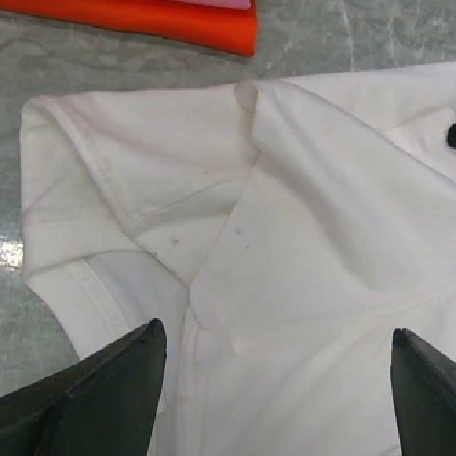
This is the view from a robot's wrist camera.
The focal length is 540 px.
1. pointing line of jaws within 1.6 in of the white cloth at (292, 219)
no
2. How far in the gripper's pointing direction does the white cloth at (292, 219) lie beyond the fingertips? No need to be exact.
about 15 cm
